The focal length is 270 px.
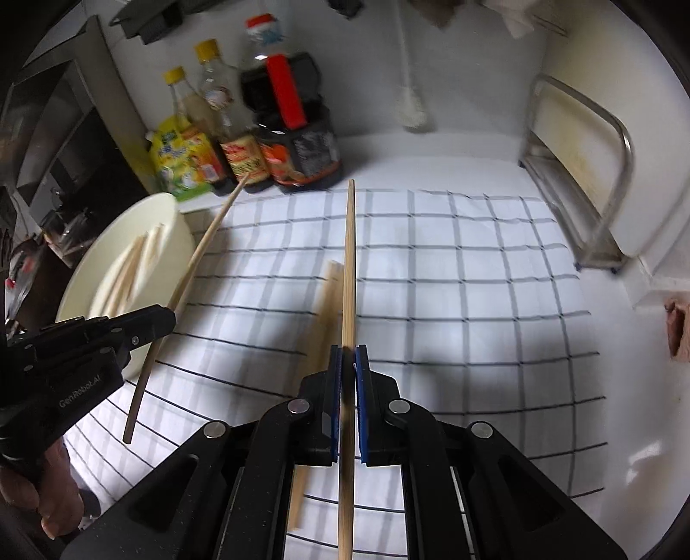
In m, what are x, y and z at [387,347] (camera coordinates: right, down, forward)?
(0.033, 0.043, 0.209)

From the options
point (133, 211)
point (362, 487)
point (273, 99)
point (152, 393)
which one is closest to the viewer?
point (362, 487)

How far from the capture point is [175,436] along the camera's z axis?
0.621 ft

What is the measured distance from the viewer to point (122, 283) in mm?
294

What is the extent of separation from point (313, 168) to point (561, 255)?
0.305 metres

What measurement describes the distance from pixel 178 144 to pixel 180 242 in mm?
269

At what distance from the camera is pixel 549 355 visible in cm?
16.5

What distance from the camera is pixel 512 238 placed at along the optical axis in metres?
0.231

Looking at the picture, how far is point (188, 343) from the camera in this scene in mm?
245

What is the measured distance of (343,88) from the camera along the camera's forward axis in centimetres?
29.1

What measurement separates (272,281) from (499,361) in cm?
22.5

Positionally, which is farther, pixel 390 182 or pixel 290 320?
pixel 390 182

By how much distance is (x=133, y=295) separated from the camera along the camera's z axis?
10.81 inches

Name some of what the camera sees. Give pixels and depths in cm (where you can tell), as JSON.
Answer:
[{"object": "metal rack", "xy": [603, 181]}, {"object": "sauce bottles", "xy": [297, 142], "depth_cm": 27.5}]

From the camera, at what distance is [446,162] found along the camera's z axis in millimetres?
340

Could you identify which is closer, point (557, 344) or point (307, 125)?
point (557, 344)

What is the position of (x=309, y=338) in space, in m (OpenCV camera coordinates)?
(-0.032, 0.038, 0.225)

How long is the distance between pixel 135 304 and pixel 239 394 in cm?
13.0
